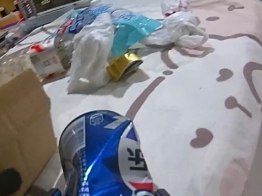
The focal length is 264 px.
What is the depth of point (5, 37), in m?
1.08
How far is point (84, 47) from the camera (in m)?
0.32
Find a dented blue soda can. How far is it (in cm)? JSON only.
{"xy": [104, 184], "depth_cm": 11.9}
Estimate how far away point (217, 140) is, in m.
0.21
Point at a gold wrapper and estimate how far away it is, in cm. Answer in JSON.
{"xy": [122, 63], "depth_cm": 33.1}
